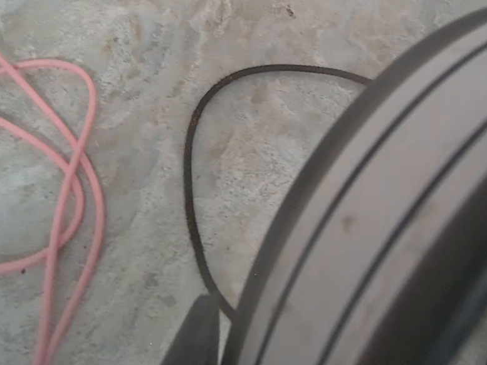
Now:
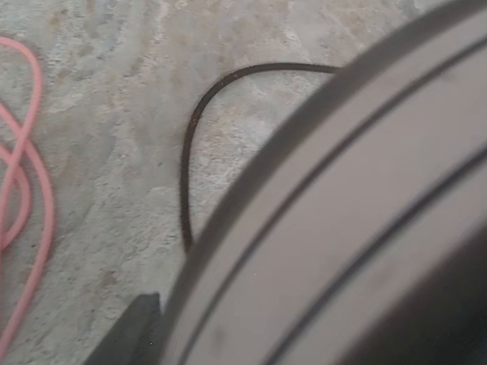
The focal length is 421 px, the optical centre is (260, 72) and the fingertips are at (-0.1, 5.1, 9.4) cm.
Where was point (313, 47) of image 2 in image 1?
[341, 72]
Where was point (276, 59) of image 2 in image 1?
[305, 82]
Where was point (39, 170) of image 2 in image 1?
[91, 179]
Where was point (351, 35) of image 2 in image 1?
[377, 60]
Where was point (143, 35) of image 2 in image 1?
[184, 60]
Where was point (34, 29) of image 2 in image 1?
[89, 55]
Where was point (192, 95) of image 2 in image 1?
[228, 114]
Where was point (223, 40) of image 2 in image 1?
[257, 65]
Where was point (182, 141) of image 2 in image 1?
[218, 157]
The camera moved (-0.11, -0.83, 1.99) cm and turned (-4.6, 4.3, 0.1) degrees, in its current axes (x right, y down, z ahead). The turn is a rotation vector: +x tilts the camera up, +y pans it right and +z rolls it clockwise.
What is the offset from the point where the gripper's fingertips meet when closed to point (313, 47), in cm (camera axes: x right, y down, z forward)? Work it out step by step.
Same point in image 1: (341, 72)
Lens distortion: small
Without the rotation = (341, 72) rotated by (4.6, -4.3, -0.1) degrees = (309, 38)
Disparity in y = 38 - 47 = -9 px, too small to triangulate
Depth ≈ 27.2 cm
Right of the camera = (x - centre x) · depth / focal length = (313 - 260) · 27.2 / 421 = 3.4 cm
Down from the camera = (y - centre y) · depth / focal length = (47 - 72) · 27.2 / 421 = -1.6 cm
From the fingertips = (right, down, depth) - fingertips = (3.4, -1.6, 27.2) - (-0.1, 5.1, 9.4) = (3.5, -6.7, 17.8) cm
Between the fingers? no
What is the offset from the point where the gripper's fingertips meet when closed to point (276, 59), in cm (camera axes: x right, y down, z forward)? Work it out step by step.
Same point in image 1: (305, 82)
Lens distortion: small, but non-square pixels can throw off triangulation
Depth ≈ 26.2 cm
Right of the camera = (x - centre x) · depth / focal length = (276 - 260) · 26.2 / 421 = 1.0 cm
Down from the camera = (y - centre y) · depth / focal length = (59 - 72) · 26.2 / 421 = -0.8 cm
From the fingertips = (right, down, depth) - fingertips = (1.0, -0.8, 26.2) - (-0.1, 5.1, 9.4) = (1.1, -5.9, 16.8) cm
Between the fingers? no
